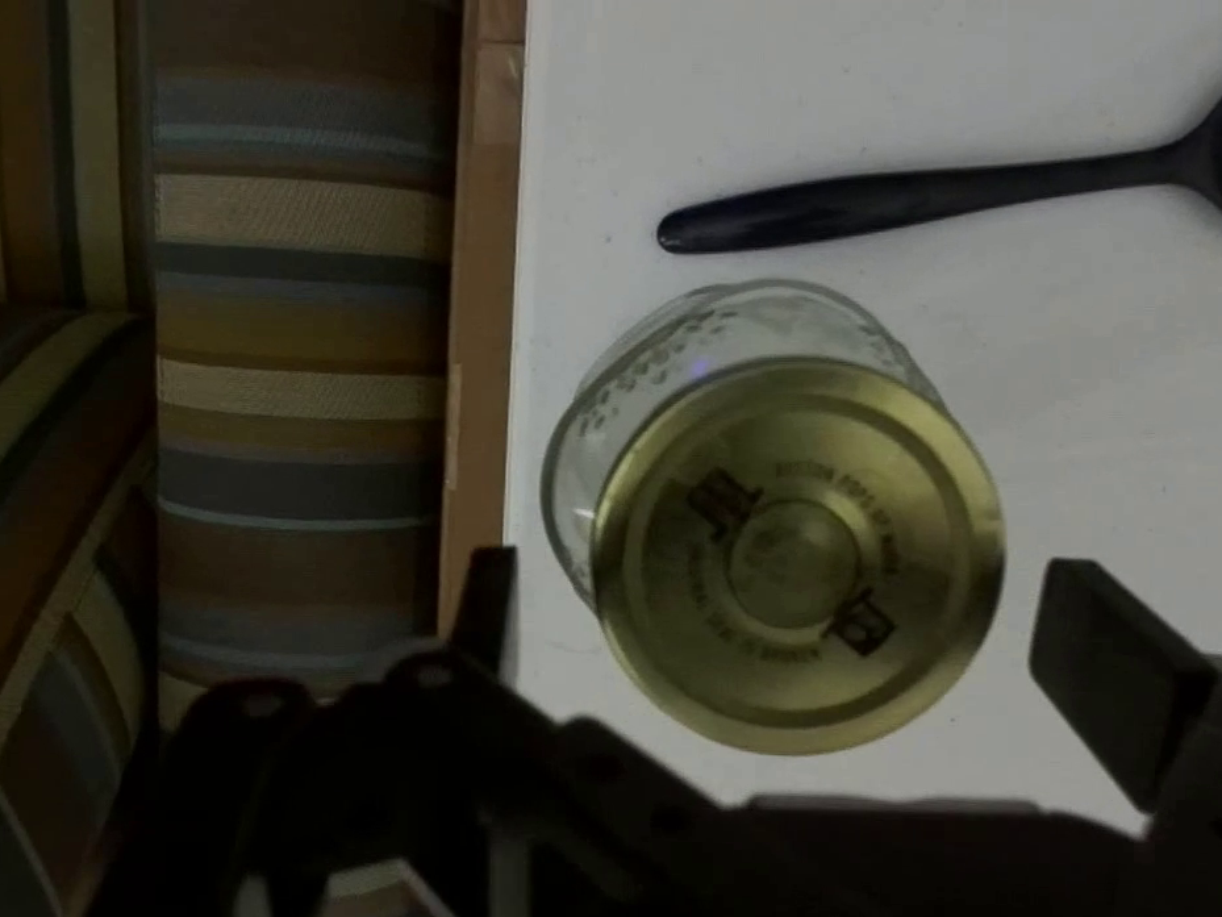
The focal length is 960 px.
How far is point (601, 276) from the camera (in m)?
0.313
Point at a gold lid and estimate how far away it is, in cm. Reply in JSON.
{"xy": [797, 557], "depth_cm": 15.6}
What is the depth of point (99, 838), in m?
0.415
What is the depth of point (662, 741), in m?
0.348
